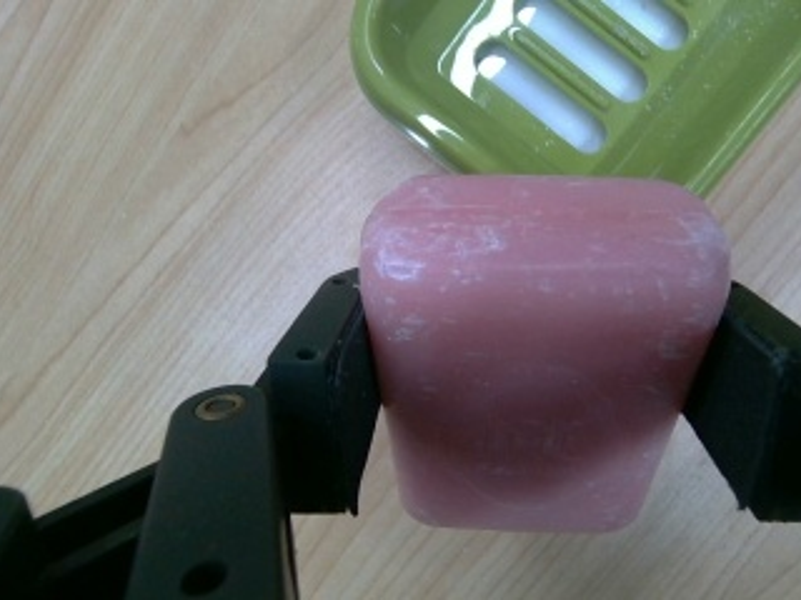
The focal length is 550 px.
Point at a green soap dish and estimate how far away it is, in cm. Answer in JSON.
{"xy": [629, 88], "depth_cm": 14.8}
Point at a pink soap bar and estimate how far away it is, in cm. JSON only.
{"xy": [544, 283], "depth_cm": 7.7}
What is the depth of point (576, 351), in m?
0.081
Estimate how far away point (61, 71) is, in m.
0.161
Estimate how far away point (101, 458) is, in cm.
17.6
